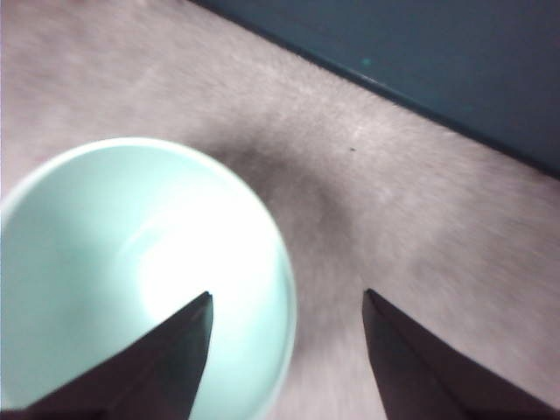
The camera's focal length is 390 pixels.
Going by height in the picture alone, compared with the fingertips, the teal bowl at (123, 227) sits higher.
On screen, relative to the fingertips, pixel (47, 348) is lower.
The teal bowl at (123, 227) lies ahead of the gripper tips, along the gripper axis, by 56 mm.
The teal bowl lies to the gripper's left.
